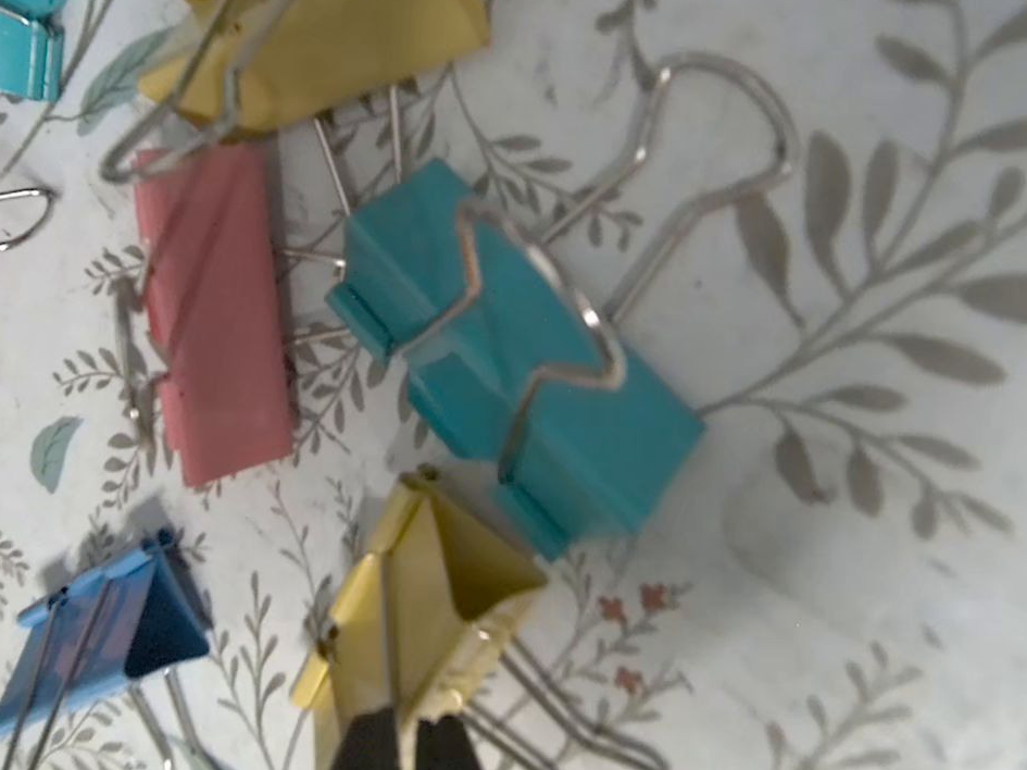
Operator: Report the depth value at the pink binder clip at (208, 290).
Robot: 11.8 centimetres
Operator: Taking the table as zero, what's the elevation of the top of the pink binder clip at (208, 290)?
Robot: 2.0 centimetres
